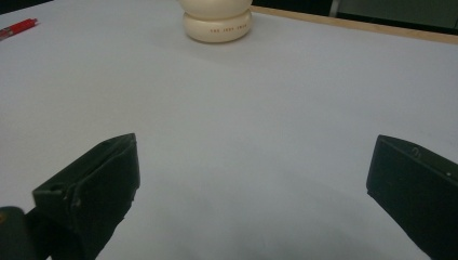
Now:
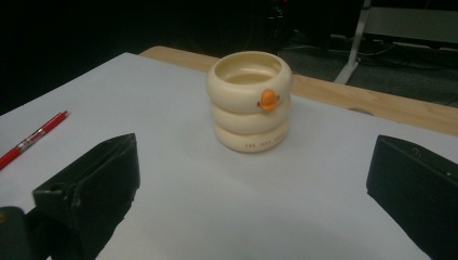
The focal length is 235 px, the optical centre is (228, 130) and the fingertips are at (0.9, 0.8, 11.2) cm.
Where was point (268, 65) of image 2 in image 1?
out of view
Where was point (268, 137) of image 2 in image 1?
[231, 23]
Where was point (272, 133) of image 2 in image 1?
[235, 21]
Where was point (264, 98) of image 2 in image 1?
out of view
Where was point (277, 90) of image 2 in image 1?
out of view
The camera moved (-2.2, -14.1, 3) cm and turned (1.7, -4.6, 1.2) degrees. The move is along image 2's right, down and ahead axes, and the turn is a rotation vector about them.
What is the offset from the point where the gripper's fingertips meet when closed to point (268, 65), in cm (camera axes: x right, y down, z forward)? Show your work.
In image 1: out of view, so can't triangulate
Depth ≈ 29.6 cm
Right of the camera = (x − centre x) × depth ÷ focal length = (268 − 228) × 29.6 ÷ 235 = 5.0 cm
Down from the camera = (y − centre y) × depth ÷ focal length = (65 − 130) × 29.6 ÷ 235 = -8.2 cm
Offset = (right, down, depth) − fingertips = (5.0, -8.2, 29.6) − (0.9, 0.8, 11.2) = (4.1, -9.0, 18.4) cm
Between the fingers? no
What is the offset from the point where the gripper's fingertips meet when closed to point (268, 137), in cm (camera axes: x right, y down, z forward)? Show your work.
In image 1: (231, 23)
Lens distortion: small
With the camera's turn undone = (231, 23) rotated by (-1.7, 4.6, -1.2) degrees = (248, 31)
Parallax in y = 31 − 137 = -106 px
Pixels from centre = 31 − 130 = -99 px
Depth = (focal length × move down − pixels from centre × move ahead) ÷ parallax = (235 × (-14.1) − (-99) × 3) ÷ (-106) = (-3313.5 − (-297)) ÷ (-106) = -3016.5 ÷ (-106) = 28.5 cm
Right of the camera = (x − centre x) × depth ÷ focal length = (268 − 228) × 28.5 ÷ 235 = 4.9 cm
Down from the camera = (y − centre y) × depth ÷ focal length = (137 − 130) × 28.5 ÷ 235 = 0.8 cm
Offset = (right, down, depth) − fingertips = (4.9, 0.8, 28.5) − (0.9, 0.8, 11.2) = (4.0, 0.0, 17.3) cm
Between the fingers? no
